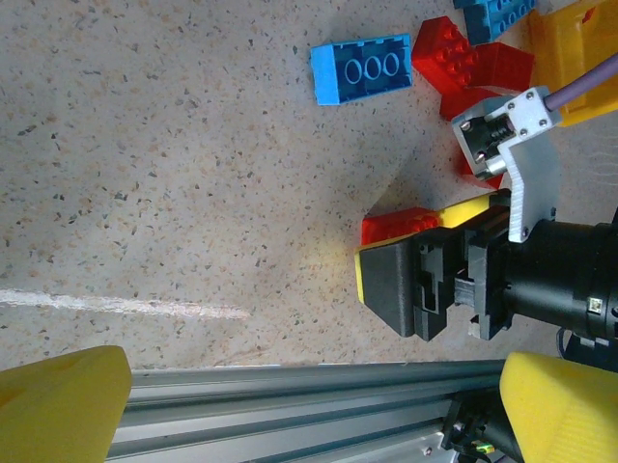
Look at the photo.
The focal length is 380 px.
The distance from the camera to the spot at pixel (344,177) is 0.255 metres.
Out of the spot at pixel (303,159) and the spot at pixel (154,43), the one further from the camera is the spot at pixel (303,159).
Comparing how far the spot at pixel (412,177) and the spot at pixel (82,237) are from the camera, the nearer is the spot at pixel (82,237).
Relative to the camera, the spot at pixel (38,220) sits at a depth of 0.157 metres.
